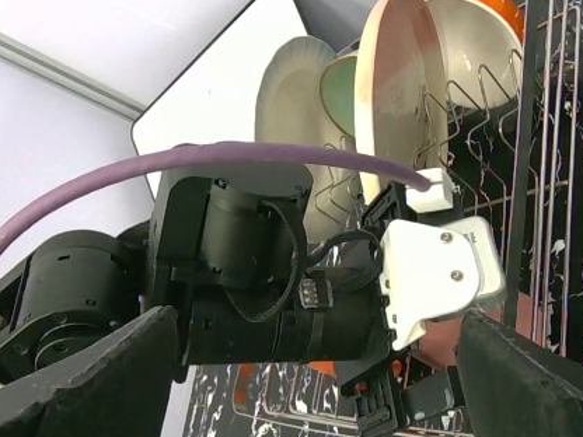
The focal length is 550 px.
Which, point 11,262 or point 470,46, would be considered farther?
point 11,262

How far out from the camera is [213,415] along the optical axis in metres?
0.790

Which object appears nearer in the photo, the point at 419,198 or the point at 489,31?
the point at 419,198

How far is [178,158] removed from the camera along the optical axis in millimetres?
238

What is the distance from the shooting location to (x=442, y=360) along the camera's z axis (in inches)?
13.84

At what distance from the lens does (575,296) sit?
1.290ft

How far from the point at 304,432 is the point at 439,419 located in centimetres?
19.8

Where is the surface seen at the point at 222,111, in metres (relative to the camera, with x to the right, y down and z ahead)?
(-0.102, -0.158, 0.829)

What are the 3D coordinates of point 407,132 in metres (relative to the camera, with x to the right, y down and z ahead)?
(0.090, -0.067, 0.428)

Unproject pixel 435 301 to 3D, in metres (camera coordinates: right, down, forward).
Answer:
(0.067, 0.039, 0.250)

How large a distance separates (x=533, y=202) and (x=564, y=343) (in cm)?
12.9

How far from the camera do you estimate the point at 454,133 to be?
0.571 metres

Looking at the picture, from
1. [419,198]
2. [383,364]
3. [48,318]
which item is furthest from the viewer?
[383,364]

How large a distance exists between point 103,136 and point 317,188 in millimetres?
557

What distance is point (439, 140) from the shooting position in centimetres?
51.3

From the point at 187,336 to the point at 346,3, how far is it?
61.8 cm

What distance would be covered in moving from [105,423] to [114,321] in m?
0.157

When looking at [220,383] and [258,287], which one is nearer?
[258,287]

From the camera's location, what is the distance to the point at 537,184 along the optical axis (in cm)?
45.7

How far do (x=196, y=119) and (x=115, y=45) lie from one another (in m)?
0.185

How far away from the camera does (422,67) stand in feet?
1.548

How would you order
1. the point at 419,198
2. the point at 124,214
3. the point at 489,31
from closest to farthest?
the point at 419,198, the point at 489,31, the point at 124,214

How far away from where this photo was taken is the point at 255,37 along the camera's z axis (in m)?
0.772
